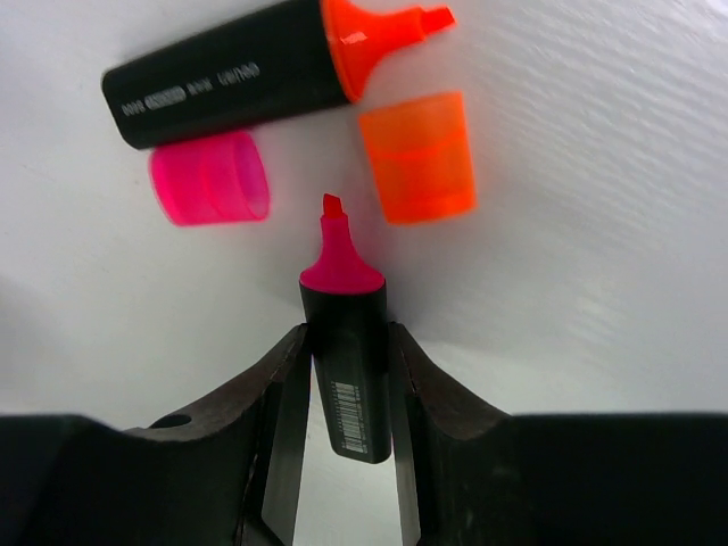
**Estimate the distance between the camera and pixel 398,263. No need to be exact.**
That's 143 mm.

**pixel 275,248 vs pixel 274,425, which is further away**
Farther: pixel 275,248

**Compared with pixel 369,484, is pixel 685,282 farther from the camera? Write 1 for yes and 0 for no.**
0

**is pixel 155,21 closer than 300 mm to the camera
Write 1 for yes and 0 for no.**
1

